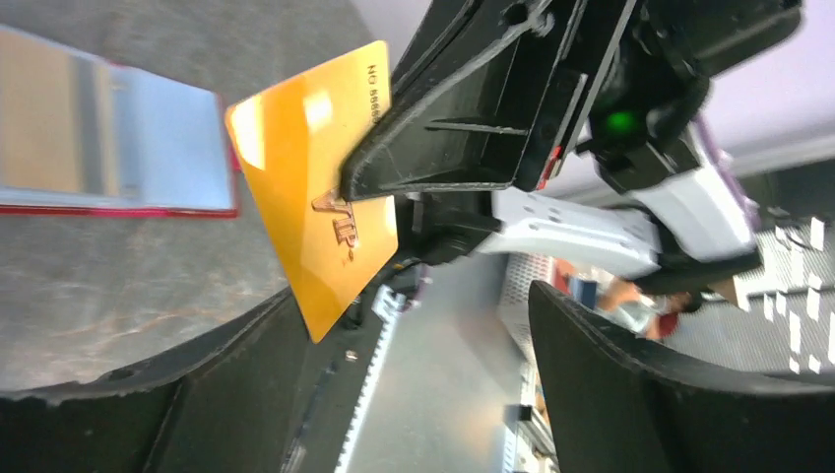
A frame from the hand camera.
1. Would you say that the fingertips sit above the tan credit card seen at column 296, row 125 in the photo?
No.
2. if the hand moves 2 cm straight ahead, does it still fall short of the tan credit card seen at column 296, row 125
No.
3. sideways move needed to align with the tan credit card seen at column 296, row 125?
Left by 3.0 cm.
